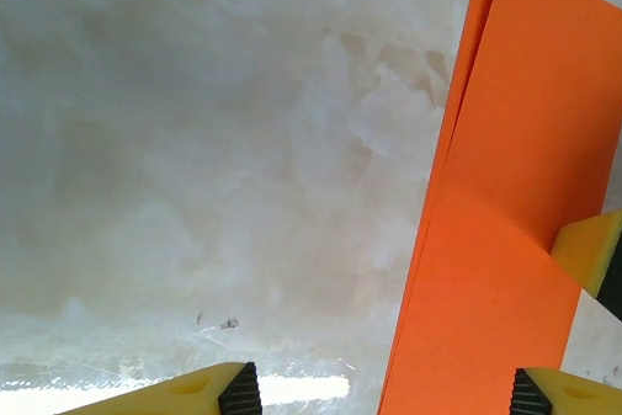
Measured along the approach axis, the fingertips are short of the orange-red paper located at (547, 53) by 16cm.
For the TCP to aim directly at the orange-red paper, the required in-plane correction is 7cm right and 4cm up.
